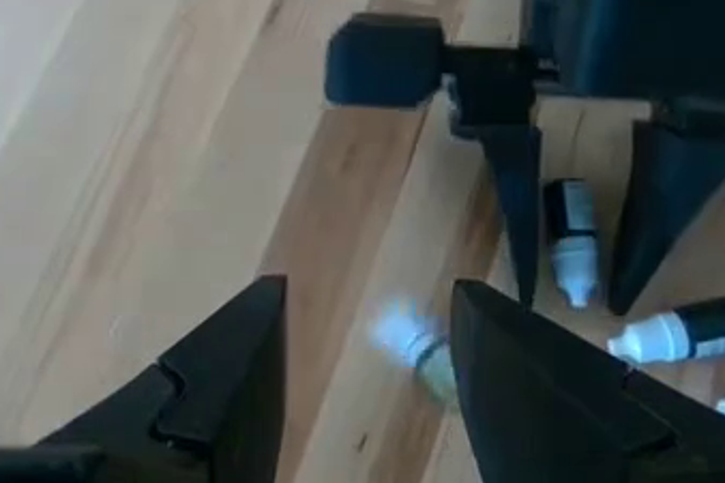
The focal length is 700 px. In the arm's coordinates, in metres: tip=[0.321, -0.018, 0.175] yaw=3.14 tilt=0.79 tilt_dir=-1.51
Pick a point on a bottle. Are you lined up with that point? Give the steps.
Bottle: pixel (419, 361)
Going straight down, the gripper lands at: (377, 431)
Error right in the image: about 0.017 m
Error up in the image: about 0.025 m
Image right, in the arm's axes = (cos(yaw), sin(yaw)) = (cos(3.14), sin(3.14)) = (-1.000, 0.002)
Image up, in the arm's axes = (-sin(yaw), cos(yaw)) = (-0.002, -1.000)
Move = error right * image right + error up * image up = 0.017 * (-1.000, 0.002) + 0.025 * (-0.002, -1.000) = (-0.017, -0.025) m
New position = tip + move = (0.321, -0.018) + (-0.017, -0.025) = (0.304, -0.043) m
Distance to move = sqrt((-0.017)^2 + (-0.025)^2) = 0.030 m
Lined up (within 0.02 m)? 0.030 >= 0.02, so no
